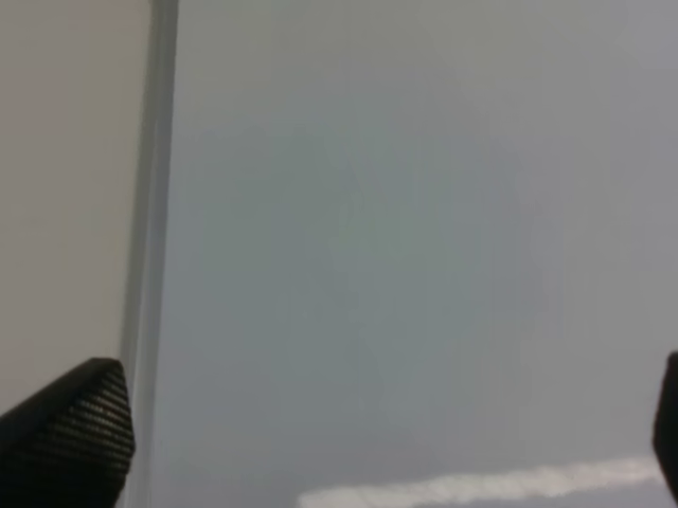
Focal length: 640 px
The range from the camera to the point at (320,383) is 392 mm.
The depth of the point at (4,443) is 93 mm.
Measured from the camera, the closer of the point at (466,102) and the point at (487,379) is the point at (487,379).
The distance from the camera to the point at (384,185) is 445 mm.
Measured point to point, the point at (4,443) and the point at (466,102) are 428 mm apart.
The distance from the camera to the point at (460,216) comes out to 439 mm.
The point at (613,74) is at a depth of 488 mm.
